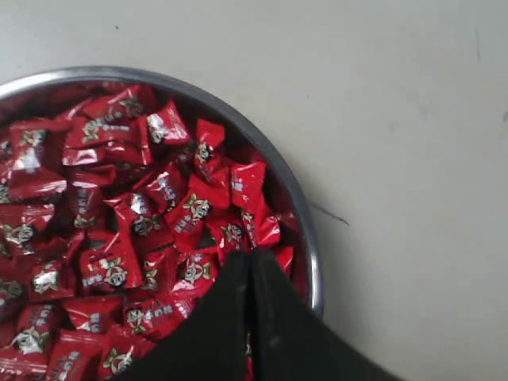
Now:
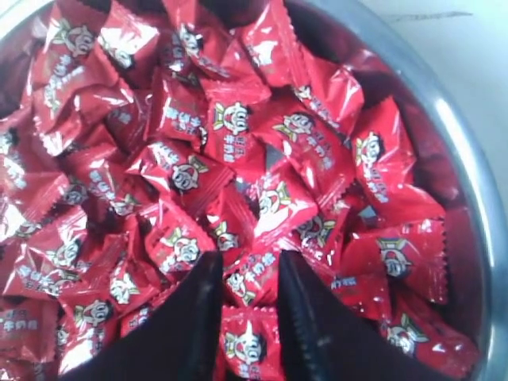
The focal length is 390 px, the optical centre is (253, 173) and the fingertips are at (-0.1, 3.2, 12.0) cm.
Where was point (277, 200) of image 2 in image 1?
[200, 273]
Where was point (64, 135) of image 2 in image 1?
[83, 156]
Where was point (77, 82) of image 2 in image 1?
[120, 133]
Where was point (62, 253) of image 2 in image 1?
[17, 232]
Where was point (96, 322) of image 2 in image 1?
[9, 296]
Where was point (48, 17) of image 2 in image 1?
[127, 87]
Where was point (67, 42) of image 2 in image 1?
[128, 107]
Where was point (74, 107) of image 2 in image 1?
[105, 146]
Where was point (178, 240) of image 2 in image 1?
[114, 267]
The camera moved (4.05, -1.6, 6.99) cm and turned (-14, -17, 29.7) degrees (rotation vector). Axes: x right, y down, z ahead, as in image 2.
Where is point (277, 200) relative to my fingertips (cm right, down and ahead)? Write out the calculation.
In image 1: (200, 273)
Lens distortion: small
Without the rotation = (200, 273) rotated by (14, 17, -29.7) degrees = (344, 163)
Disparity in x = 344 - 277 = 67 px
Pixels from centre = 344 - 253 = 91 px
Depth = (focal length * move right - pixels from centre * move ahead) / disparity = (390 * 4.05 - 91 * 6.99) / 67 = (1579.5 - 636.09) / 67 = 943.41 / 67 = 14.1 cm
Right of the camera = (x - centre x) * depth / focal length = (277 - 253) * 14.1 / 390 = 0.9 cm
Down from the camera = (y - centre y) * depth / focal length = (200 - 173) * 14.1 / 390 = 1.0 cm
From the fingertips = (right, down, depth) - fingertips = (0.9, 1.0, 14.1) - (-0.1, 3.2, 12.0) = (1.0, -2.2, 2.1) cm
Between the fingers? no
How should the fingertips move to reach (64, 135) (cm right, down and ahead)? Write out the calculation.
In image 1: (83, 156)
Lens distortion: small
Without the rotation = (83, 156) rotated by (14, 17, -29.7) degrees = (192, 121)
Disparity in x = 192 - 64 = 128 px
Pixels from centre = 192 - 253 = -61 px
Depth = (focal length * move right - pixels from centre * move ahead) / disparity = (390 * 4.05 - (-61) * 6.99) / 128 = (1579.5 - (-426.39)) / 128 = 2005.89 / 128 = 15.7 cm
Right of the camera = (x - centre x) * depth / focal length = (64 - 253) * 15.7 / 390 = -7.6 cm
Down from the camera = (y - centre y) * depth / focal length = (135 - 173) * 15.7 / 390 = -1.5 cm
From the fingertips = (right, down, depth) - fingertips = (-7.6, -1.5, 15.7) - (-0.1, 3.2, 12.0) = (-7.5, -4.7, 3.7) cm
Between the fingers? no
